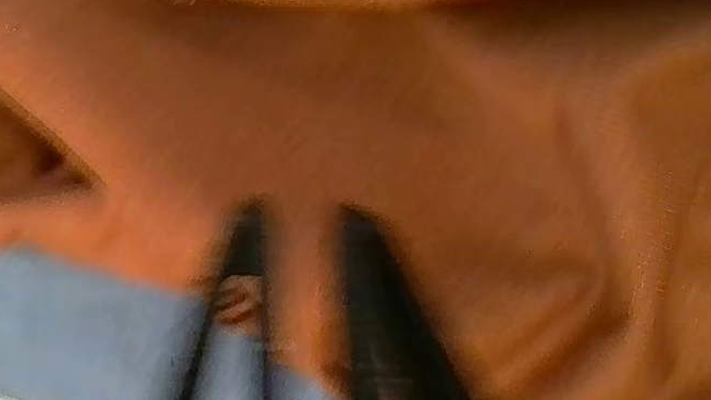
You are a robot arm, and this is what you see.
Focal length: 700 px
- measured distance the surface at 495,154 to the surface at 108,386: 15.3 cm.
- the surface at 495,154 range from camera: 15.4 cm.
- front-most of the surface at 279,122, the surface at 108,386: The surface at 279,122.
